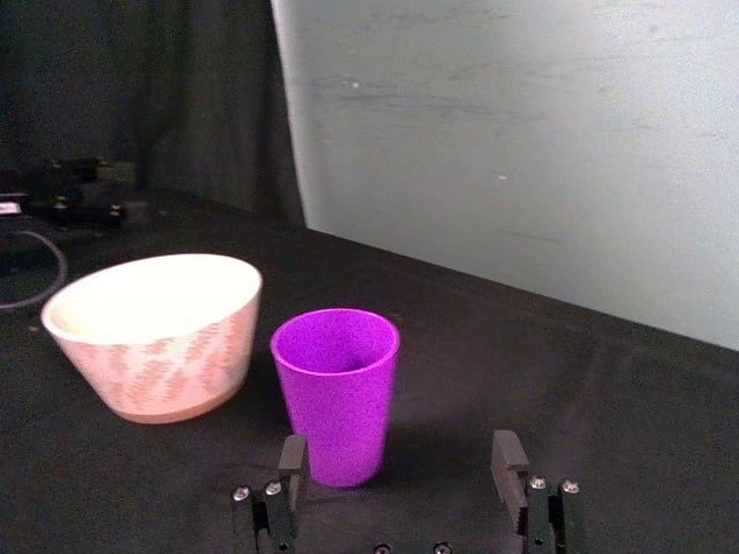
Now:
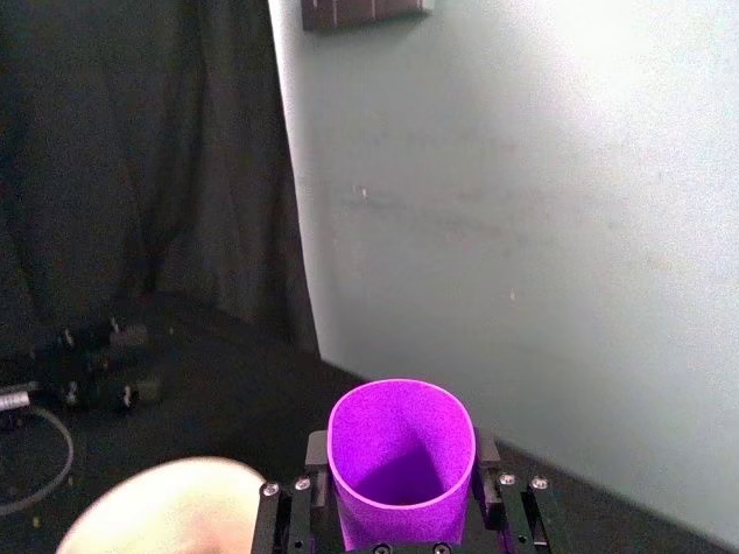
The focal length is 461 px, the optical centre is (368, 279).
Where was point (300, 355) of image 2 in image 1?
[290, 227]
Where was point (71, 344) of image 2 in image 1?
[58, 168]
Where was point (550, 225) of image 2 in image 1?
[542, 98]
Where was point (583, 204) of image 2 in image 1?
[576, 71]
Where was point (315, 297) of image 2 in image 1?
[308, 205]
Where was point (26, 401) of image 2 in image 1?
[14, 210]
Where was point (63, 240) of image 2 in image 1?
[49, 126]
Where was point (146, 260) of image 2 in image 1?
[135, 156]
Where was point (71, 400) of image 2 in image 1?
[60, 209]
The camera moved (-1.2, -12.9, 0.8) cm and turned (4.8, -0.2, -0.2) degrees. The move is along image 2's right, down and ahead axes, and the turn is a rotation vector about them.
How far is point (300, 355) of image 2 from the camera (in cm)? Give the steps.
In image 1: (290, 227)
Lens distortion: small
Corrected for the turn = (290, 227) rotated by (-4.8, 0.2, 0.2) degrees = (292, 266)
Parallax in y = 266 - 355 = -89 px
Pixels from centre = 266 - 279 = -13 px
Depth = (focal length · move down - pixels from centre · move ahead) / parallax = (461 · (-12.9) - (-13) · 0.8) / (-89) = (-5946.9 - (-10.4)) / (-89) = -5936.5 / (-89) = 66.7 cm
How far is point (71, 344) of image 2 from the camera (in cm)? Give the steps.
In image 1: (58, 168)
Lens distortion: small
Corrected for the turn = (58, 168) rotated by (-4.8, 0.2, 0.2) degrees = (66, 207)
Parallax in y = 207 - 344 = -137 px
Pixels from centre = 207 - 279 = -72 px
Depth = (focal length · move down - pixels from centre · move ahead) / parallax = (461 · (-12.9) - (-72) · 0.8) / (-137) = (-5946.9 - (-57.6)) / (-137) = -5889.3 / (-137) = 43.0 cm
